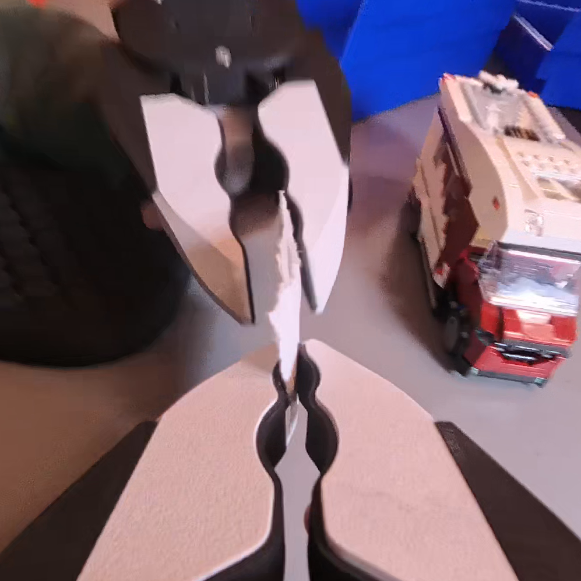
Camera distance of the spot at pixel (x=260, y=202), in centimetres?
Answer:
30.2
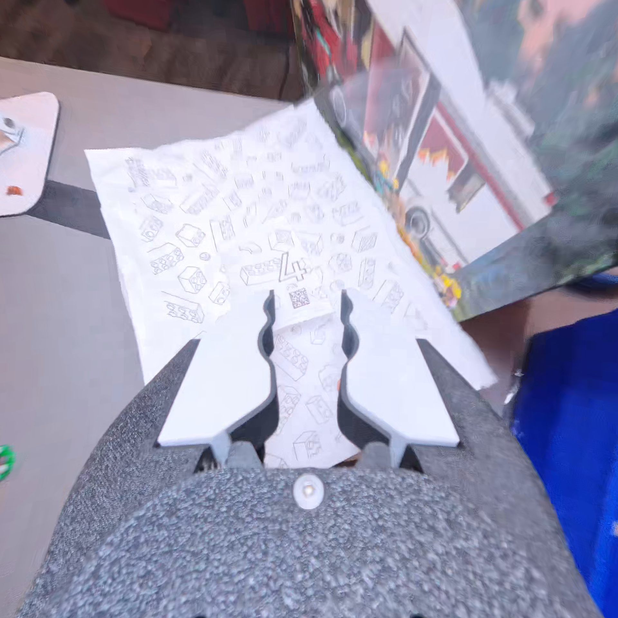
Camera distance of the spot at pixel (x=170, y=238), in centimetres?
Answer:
16.7
